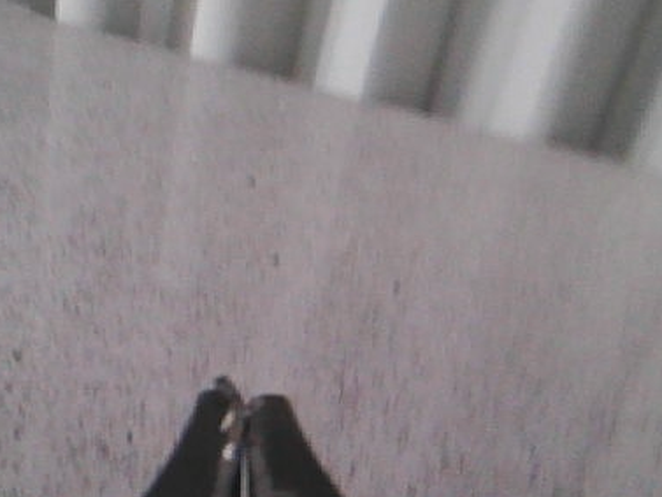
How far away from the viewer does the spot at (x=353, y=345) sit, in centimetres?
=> 36.8 cm
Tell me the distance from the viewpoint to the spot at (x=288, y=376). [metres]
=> 0.338 m
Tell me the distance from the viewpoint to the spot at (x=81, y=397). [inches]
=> 11.8 in
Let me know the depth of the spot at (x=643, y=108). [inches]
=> 26.4 in
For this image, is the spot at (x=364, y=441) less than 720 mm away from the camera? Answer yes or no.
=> Yes
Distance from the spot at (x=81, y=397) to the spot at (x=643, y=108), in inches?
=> 20.3 in
